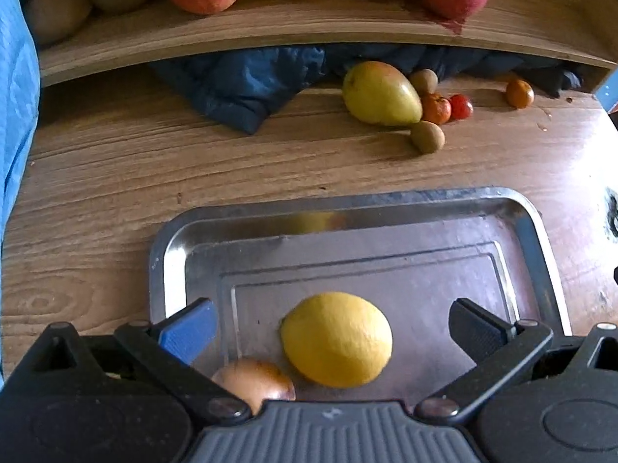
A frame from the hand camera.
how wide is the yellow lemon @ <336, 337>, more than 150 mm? No
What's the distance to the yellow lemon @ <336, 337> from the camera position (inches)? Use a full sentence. In this image, the depth of the yellow lemon @ <336, 337> is roughly 7.2 in.
